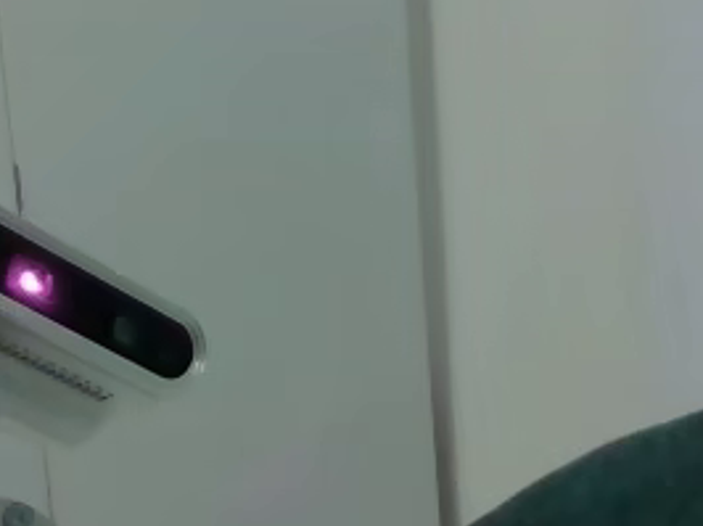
Q: If you measured straight from the surface at [590, 22] to the surface at [350, 434] with a ruler, what would you get?
A: 1.8 feet
Q: Compute the depth of the surface at [590, 22] in camera coordinates.
A: 3.7 feet
Q: Depth to the surface at [350, 434], please.
A: 5.0 feet
Q: Report the depth value at the surface at [350, 212].
A: 4.9 feet
Q: How far does the surface at [3, 136] lie from the point of view of this shot?
A: 4.7 feet
Q: From where the camera is, is the surface at [347, 220] the more distant one compared to the surface at [582, 302]?
A: Yes
Q: Depth reading at the surface at [450, 260]?
A: 4.9 feet
